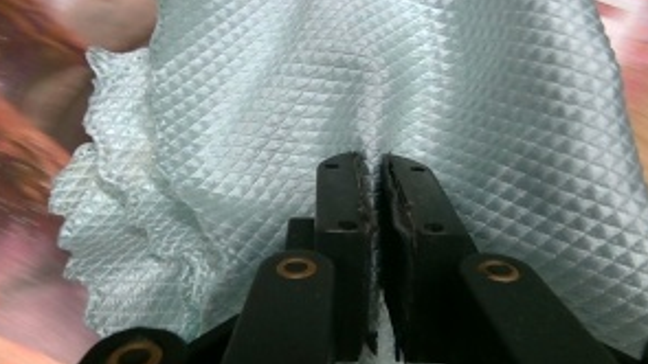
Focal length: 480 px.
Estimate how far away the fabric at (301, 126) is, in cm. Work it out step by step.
Actual size ≈ 11.3 cm
Edge pixels: (86, 120), (631, 136)
Size in pixels = √((631 − 86)² + (136 − 120)²) = 545 px
Distance from the camera = focal length × actual size / size in pixels = 480 × 11.3 / 545 = 10.0 cm
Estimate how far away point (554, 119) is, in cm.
9.2
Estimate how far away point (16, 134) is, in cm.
11.7
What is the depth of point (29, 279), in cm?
10.8
